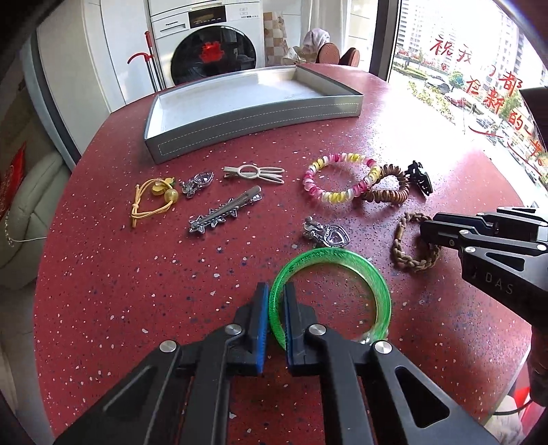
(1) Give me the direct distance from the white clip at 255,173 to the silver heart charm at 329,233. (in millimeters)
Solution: 88
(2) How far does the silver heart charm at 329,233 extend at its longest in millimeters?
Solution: 34
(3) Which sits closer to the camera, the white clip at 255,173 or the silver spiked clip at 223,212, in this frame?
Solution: silver spiked clip
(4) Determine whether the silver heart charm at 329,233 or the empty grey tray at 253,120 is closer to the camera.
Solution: silver heart charm
